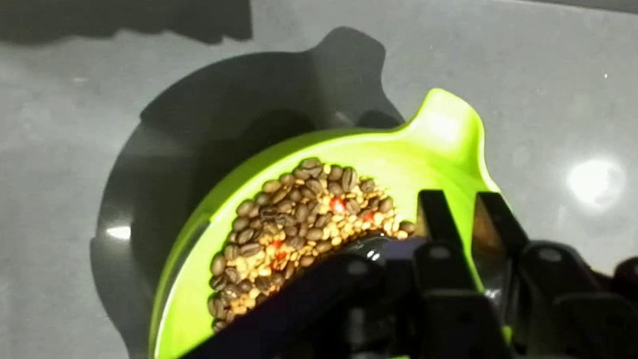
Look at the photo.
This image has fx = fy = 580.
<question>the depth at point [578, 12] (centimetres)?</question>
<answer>36.6 cm</answer>
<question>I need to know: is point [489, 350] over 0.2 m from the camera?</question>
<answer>No</answer>
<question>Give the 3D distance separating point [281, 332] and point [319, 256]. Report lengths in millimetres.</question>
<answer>232 mm</answer>
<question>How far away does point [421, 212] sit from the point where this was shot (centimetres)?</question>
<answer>16.0 cm</answer>
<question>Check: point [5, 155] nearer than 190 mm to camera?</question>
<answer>No</answer>
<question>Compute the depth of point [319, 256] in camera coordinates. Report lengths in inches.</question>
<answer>13.0 in</answer>
